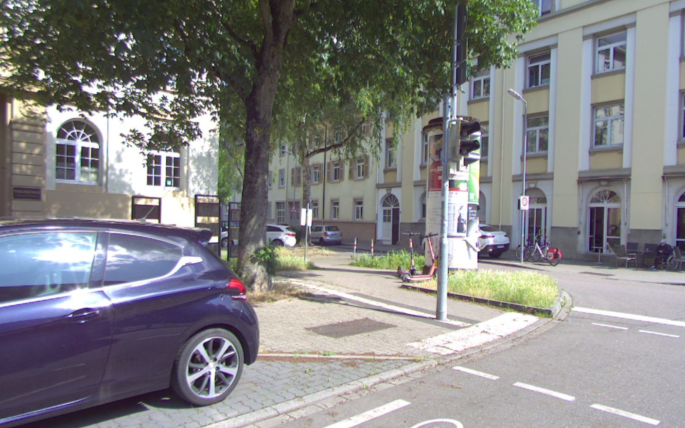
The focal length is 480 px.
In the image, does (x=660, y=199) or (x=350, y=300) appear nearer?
(x=350, y=300)

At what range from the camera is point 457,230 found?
12690mm

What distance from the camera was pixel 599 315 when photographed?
849cm

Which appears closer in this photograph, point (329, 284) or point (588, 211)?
point (329, 284)

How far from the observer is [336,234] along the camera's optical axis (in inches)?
1407

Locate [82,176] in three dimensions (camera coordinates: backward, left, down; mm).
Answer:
(-17992, 9830, -1370)

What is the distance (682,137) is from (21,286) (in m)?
24.6

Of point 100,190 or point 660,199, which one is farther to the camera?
point 660,199

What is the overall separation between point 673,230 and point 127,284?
77.7 feet

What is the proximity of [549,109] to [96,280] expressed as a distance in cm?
2623

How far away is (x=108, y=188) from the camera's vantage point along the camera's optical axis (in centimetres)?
1816

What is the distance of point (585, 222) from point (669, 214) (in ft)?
11.5

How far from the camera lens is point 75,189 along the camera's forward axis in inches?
687

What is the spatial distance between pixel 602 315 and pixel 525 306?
1.25 m

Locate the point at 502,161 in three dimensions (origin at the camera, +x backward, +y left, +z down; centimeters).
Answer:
(-2722, -891, -279)

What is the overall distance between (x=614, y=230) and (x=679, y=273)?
7329 millimetres

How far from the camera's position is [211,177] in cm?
2114

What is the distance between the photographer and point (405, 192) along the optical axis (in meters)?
32.9

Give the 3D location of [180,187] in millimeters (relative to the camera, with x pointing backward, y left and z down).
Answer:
(-20559, 6975, -1090)

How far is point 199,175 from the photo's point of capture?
20741mm

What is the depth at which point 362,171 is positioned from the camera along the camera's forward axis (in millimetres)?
37754

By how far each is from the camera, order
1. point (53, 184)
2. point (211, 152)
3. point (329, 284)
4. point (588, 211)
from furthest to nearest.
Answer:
point (588, 211)
point (211, 152)
point (53, 184)
point (329, 284)

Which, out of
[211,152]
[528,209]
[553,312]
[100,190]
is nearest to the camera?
[553,312]
